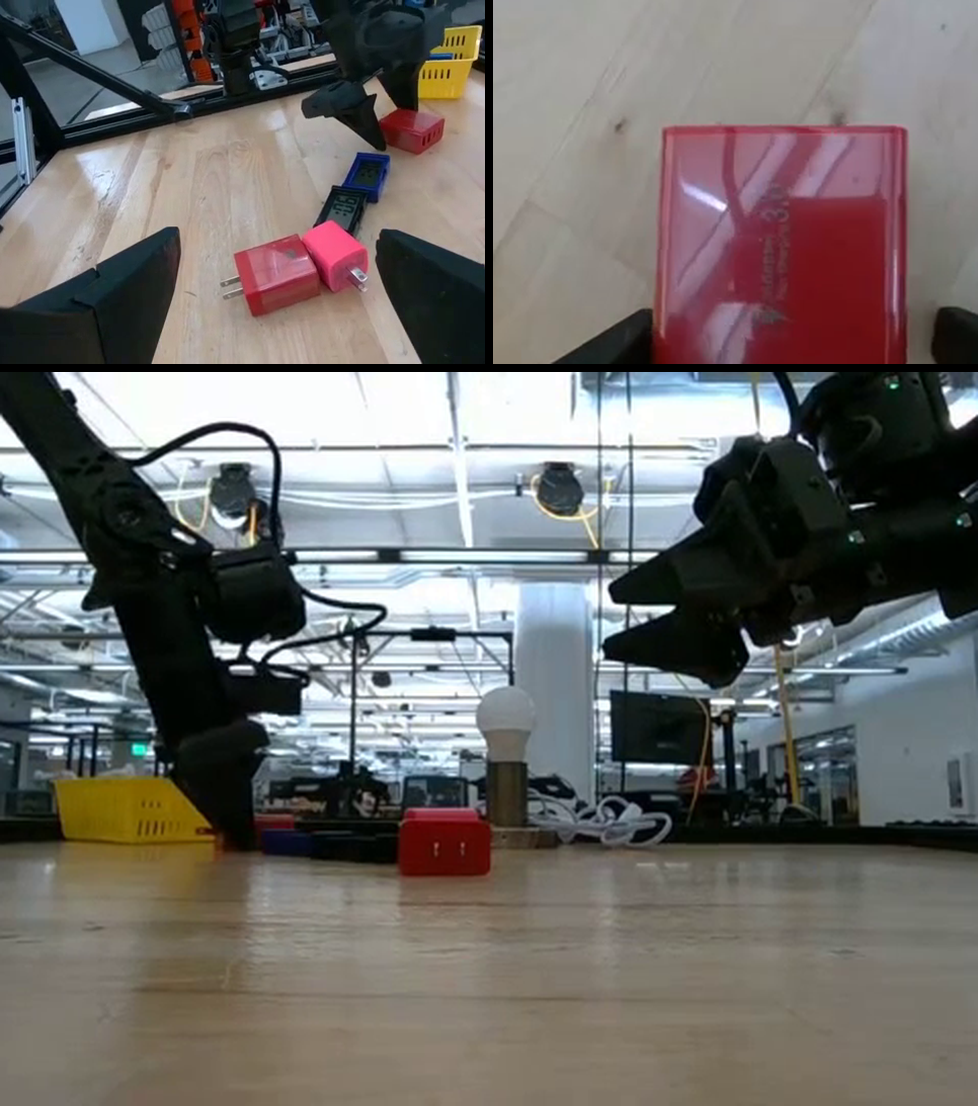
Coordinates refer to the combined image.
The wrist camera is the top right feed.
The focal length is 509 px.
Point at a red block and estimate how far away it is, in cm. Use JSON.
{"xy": [778, 284], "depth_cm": 8.5}
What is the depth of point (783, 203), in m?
0.086
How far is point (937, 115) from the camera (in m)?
0.105
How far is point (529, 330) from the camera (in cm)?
11.4
